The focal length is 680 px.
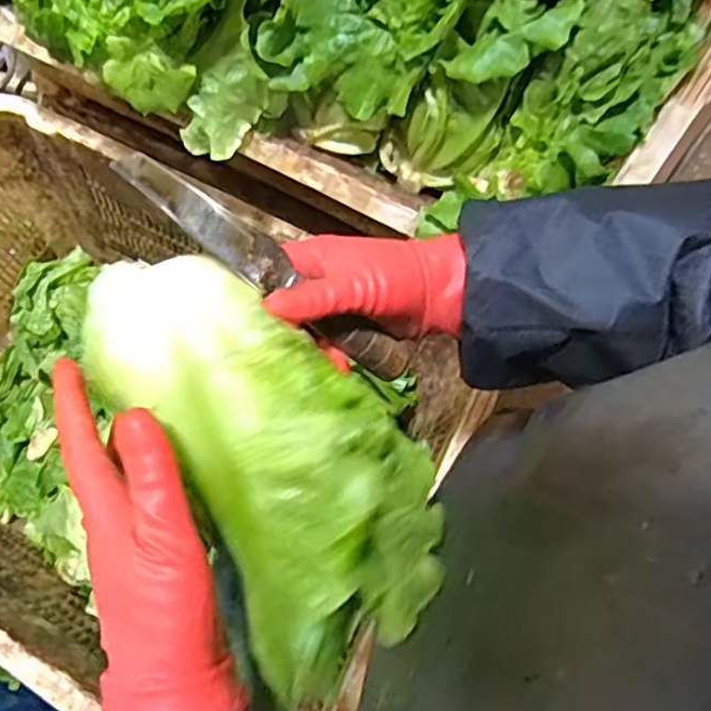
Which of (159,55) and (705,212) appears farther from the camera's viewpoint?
(159,55)

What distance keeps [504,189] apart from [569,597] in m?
0.40

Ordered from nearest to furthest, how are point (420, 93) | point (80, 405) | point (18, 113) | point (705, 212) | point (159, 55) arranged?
point (80, 405)
point (705, 212)
point (159, 55)
point (420, 93)
point (18, 113)

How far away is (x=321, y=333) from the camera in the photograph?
15.56 inches

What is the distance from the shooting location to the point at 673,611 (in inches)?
8.23

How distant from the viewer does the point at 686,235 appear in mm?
359

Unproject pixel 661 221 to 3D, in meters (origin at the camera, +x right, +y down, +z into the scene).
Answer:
(0.153, -0.072, 0.365)

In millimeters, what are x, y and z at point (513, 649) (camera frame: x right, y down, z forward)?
(53, 102, 270)

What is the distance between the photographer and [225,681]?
0.28m

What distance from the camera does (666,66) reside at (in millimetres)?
521

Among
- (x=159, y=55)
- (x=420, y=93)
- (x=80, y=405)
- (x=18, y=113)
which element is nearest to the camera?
(x=80, y=405)

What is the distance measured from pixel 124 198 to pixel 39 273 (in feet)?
0.88

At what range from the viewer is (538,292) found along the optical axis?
1.205ft

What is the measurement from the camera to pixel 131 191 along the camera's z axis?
78.0 cm

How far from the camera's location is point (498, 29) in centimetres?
51.0

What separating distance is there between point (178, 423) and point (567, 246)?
0.22 metres

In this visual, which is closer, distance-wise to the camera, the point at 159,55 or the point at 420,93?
the point at 159,55

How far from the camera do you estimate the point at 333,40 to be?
49.5cm

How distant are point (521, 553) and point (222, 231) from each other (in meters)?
0.20

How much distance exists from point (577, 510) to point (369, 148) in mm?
410

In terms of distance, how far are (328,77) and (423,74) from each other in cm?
7.4

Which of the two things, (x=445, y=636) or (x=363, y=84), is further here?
(x=363, y=84)

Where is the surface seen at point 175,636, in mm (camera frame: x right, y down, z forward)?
(-70, 104, 264)
